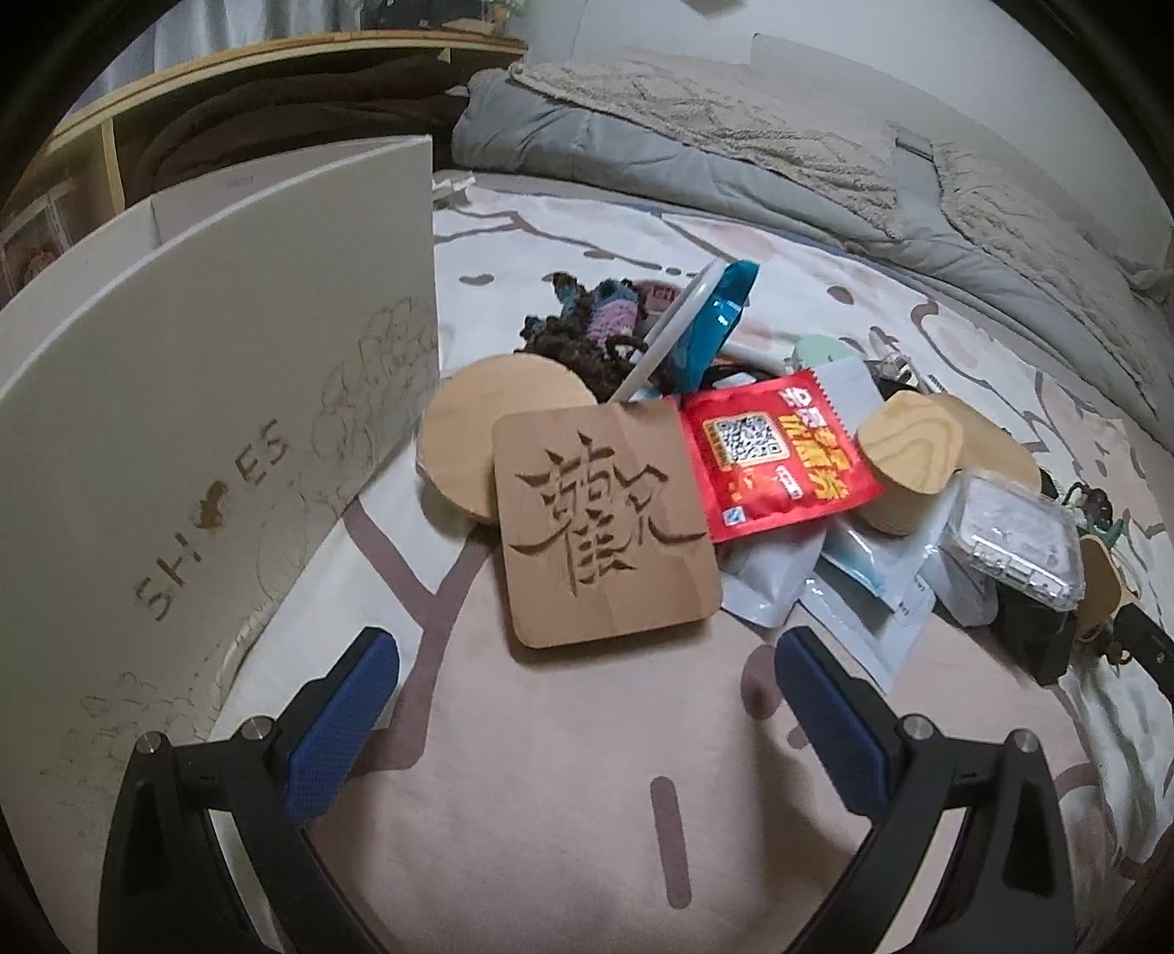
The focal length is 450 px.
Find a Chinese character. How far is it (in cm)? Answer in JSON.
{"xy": [596, 508], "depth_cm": 13.6}
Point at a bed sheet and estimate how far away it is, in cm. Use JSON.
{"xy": [523, 800], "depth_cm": 9.8}
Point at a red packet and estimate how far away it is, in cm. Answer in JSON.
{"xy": [772, 452], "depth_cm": 14.5}
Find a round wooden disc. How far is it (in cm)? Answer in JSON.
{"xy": [491, 389], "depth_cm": 16.2}
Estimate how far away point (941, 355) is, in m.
0.27
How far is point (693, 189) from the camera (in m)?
0.53
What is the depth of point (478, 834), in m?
0.09
